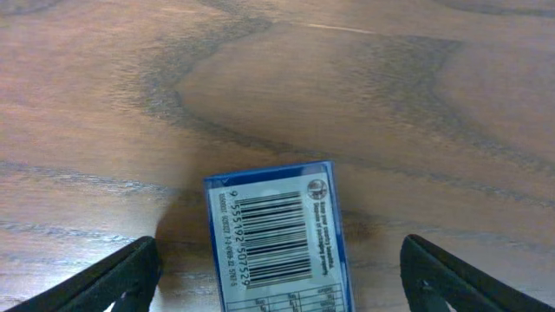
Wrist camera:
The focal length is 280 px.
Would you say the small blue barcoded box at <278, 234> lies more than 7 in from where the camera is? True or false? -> false
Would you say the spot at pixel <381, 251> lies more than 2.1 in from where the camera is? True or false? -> true
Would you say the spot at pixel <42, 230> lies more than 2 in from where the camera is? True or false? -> true
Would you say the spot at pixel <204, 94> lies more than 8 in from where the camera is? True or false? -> false
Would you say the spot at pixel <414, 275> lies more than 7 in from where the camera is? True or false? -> false
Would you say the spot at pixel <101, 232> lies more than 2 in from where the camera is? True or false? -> true
